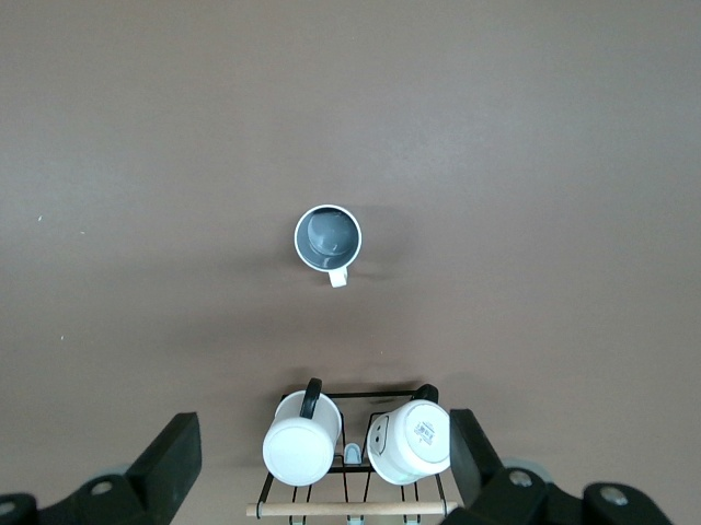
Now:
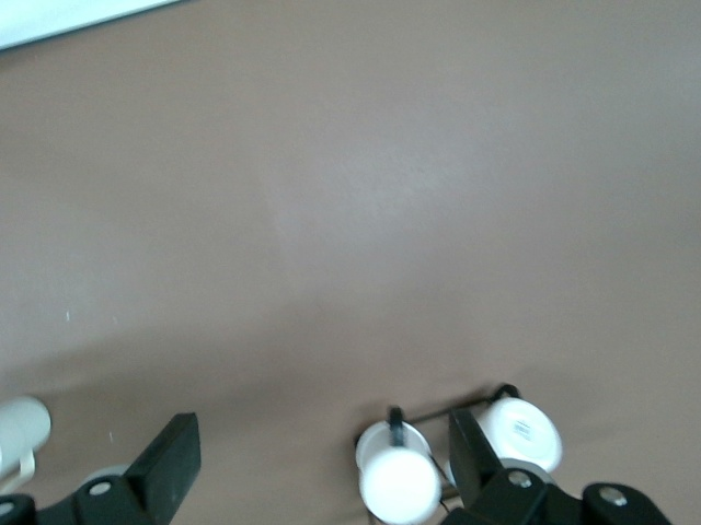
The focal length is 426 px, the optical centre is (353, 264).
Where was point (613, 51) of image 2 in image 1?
[640, 78]
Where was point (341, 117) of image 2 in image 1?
[337, 83]
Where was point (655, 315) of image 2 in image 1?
[602, 356]
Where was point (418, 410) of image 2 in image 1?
[346, 386]
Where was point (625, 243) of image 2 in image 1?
[593, 280]
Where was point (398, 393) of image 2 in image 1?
[332, 366]
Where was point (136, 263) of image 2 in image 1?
[110, 182]
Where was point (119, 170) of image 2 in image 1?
[109, 87]
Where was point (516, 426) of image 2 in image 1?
[420, 427]
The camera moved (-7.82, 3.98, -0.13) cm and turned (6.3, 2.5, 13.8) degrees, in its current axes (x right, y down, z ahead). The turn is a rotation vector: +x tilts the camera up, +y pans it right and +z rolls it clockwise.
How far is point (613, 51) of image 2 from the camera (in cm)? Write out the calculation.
In image 1: (640, 78)
Lens distortion: small
With the camera's turn undone = (640, 78) rotated by (-6.3, -2.5, -13.8) degrees = (558, 79)
Shift in x = 558 - 613 = -55 px
Pixels from centre = 558 - 353 = 205 px
Depth = (focal length · move right - pixels from centre · move ahead) / shift = (426 · (-7.82) - 205 · (-0.13)) / (-55) = (-3331.32 - (-26.65)) / (-55) = -3304.67 / (-55) = 60.1 cm
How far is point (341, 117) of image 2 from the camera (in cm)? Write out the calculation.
In image 1: (337, 83)
Lens distortion: small
With the camera's turn undone = (337, 83) rotated by (-6.3, -2.5, -13.8) degrees = (284, 146)
Shift in x = 284 - 341 = -57 px
Pixels from centre = 284 - 353 = -69 px
Depth = (focal length · move right - pixels from centre · move ahead) / shift = (426 · (-7.82) - (-69) · (-0.13)) / (-57) = (-3331.32 - 8.97) / (-57) = -3340.29 / (-57) = 58.6 cm
